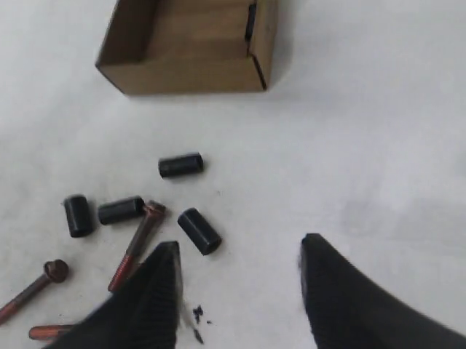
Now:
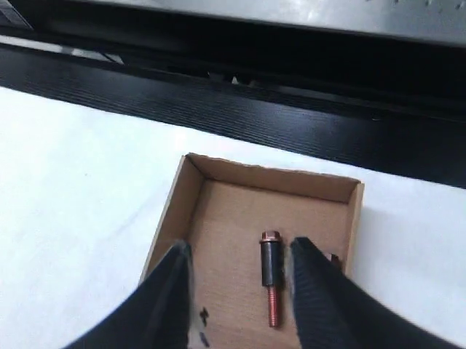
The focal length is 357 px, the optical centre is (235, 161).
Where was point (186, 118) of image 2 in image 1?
out of view
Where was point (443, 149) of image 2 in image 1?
out of view
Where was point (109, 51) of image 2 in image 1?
out of view
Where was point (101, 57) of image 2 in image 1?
out of view
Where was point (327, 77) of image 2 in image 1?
out of view
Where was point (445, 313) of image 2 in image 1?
[353, 10]
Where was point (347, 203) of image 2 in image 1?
out of view
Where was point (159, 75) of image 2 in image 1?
out of view
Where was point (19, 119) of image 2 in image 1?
out of view
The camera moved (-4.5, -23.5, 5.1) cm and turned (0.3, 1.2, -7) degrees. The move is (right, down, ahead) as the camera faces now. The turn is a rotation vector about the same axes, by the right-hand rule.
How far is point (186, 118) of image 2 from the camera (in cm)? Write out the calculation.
Match in image 1: out of view, so can't triangulate
Estimated depth: about 40.3 cm
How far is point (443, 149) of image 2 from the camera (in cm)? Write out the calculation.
Match in image 1: out of view, so can't triangulate
Estimated depth: about 32.5 cm
